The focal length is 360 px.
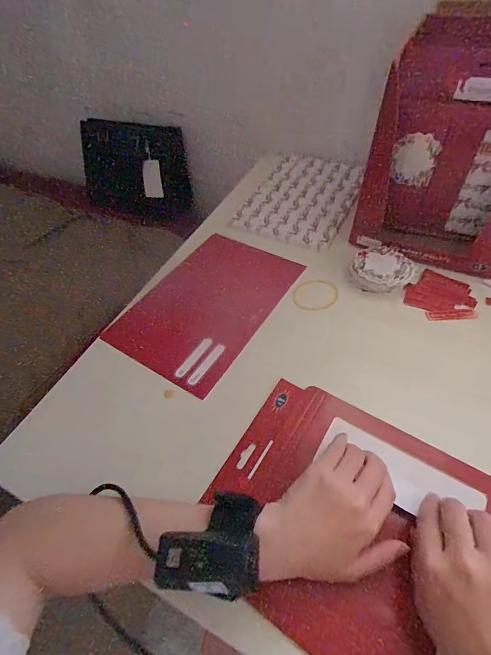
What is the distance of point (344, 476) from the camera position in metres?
0.306

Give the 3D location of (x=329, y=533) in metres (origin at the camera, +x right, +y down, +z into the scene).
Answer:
(0.063, 0.157, 0.282)

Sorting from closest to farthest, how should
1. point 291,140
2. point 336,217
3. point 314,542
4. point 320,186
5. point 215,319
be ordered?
point 314,542
point 215,319
point 336,217
point 320,186
point 291,140

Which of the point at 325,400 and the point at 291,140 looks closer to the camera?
the point at 325,400

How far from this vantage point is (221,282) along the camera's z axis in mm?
504

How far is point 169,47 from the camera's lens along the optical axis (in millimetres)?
563

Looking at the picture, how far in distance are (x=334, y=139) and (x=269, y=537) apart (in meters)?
0.730

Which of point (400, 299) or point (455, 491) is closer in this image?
point (455, 491)

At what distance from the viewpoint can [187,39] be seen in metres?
0.573

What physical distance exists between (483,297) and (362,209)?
0.656ft

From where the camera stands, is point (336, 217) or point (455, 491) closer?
point (455, 491)

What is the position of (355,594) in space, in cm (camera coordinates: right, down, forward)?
(8.8, 21.3, 29.9)

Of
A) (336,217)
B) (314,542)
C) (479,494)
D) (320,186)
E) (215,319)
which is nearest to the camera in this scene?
(314,542)

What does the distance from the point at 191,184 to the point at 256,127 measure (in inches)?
6.78

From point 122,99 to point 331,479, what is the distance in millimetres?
588

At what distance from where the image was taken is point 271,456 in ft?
1.212

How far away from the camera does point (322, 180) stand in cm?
68.1

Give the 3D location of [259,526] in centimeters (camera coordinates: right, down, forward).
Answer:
(1.0, 15.1, 28.0)

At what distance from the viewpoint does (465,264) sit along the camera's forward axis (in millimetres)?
516

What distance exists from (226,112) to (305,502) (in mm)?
682

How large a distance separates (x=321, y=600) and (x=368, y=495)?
0.091 m

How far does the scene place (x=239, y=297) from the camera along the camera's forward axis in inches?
19.76

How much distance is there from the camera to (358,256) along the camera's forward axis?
51.3 cm
